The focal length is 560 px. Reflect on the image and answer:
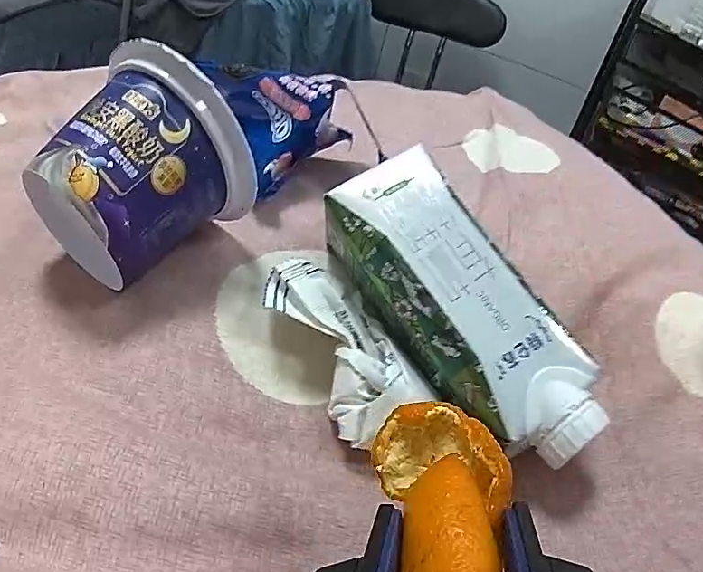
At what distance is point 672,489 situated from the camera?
18.2 cm

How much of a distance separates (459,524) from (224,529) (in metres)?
0.085

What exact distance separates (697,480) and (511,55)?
1267mm

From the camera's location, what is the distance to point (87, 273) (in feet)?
0.720

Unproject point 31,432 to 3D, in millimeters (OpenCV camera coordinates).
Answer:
(-109, 42, 158)

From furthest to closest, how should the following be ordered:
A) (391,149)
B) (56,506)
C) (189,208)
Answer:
(391,149), (189,208), (56,506)

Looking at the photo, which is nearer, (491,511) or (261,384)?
(491,511)

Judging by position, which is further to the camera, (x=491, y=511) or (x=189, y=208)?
(x=189, y=208)

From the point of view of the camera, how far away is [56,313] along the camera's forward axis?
0.202 meters

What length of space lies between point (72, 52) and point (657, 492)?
105.4cm

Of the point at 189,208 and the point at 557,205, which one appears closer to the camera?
the point at 189,208

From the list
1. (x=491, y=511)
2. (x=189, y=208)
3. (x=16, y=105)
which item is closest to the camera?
(x=491, y=511)

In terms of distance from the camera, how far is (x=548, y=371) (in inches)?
7.20

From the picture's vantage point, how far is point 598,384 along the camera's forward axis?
0.223 metres

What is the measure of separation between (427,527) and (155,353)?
0.428 ft

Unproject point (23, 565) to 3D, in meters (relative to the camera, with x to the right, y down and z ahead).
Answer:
(-0.097, 0.071, 0.122)

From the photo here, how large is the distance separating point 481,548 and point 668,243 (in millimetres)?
262

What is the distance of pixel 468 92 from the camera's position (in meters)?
1.332

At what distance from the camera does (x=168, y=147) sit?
18.7cm

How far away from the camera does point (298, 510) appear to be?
16.9 centimetres

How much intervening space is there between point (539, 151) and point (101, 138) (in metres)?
0.266

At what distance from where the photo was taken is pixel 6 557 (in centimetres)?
12.3

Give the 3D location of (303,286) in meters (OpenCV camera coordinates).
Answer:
(-0.019, 0.000, 0.215)
